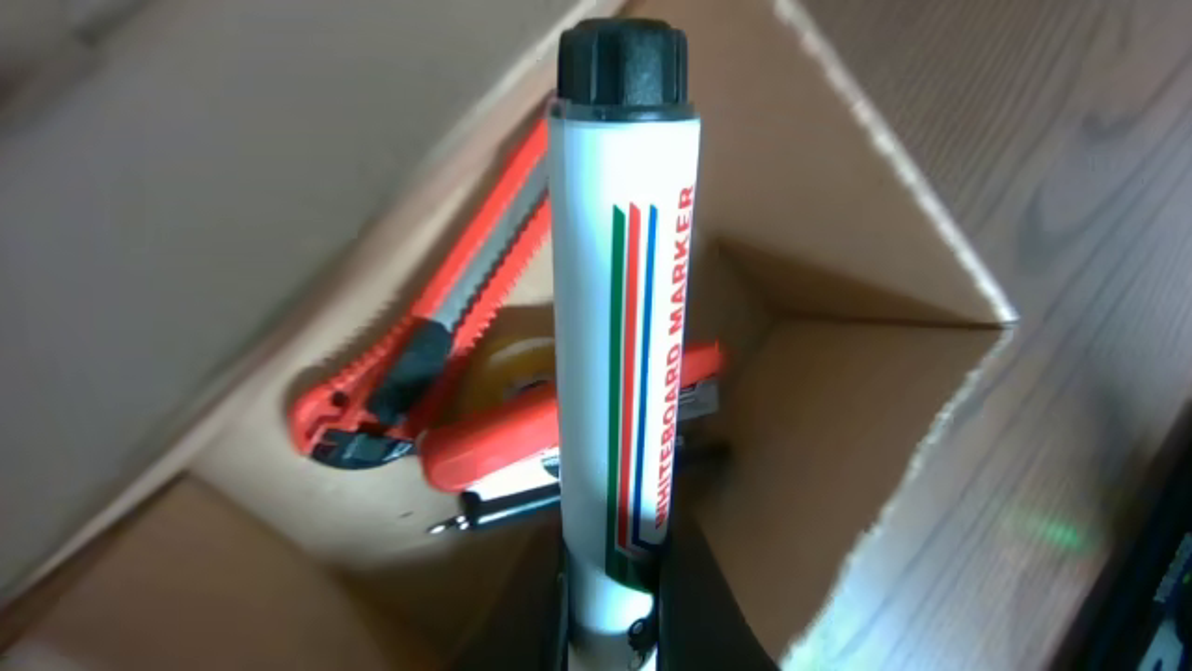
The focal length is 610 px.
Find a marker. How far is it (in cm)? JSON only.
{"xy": [623, 122], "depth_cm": 5.8}
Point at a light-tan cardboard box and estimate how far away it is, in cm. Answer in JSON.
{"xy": [274, 567], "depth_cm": 17.7}
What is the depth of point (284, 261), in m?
0.109
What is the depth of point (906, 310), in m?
0.186
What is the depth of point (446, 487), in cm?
17.3
